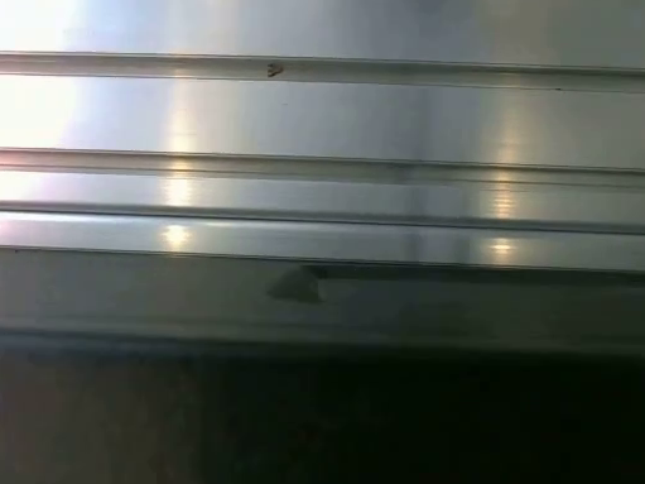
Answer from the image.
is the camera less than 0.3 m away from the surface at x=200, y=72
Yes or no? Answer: yes
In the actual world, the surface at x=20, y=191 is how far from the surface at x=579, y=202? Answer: 0.238 m
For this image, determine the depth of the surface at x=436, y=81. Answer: 0.206 m
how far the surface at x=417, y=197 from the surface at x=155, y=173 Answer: 0.111 m
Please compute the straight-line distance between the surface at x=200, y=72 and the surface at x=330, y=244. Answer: 0.090 m
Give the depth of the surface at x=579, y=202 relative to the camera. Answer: 0.216 m
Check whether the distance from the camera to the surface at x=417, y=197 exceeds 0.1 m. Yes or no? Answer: yes
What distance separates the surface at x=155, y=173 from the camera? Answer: 0.208 m
